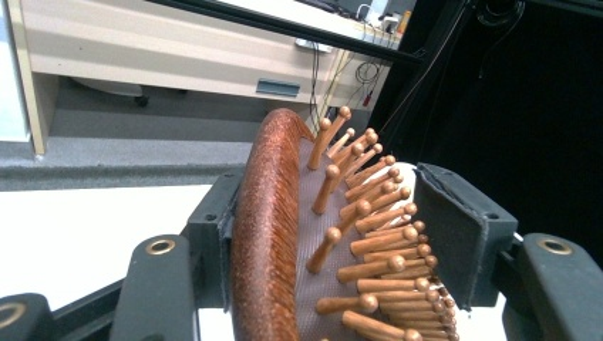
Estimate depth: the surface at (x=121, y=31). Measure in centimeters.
102cm.
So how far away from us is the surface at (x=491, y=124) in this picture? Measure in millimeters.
1245mm.
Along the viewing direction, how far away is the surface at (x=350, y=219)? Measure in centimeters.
9cm.
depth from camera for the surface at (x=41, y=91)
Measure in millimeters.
1129mm.
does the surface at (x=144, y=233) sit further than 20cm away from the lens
Yes.
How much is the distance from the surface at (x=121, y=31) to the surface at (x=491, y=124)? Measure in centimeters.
142cm.
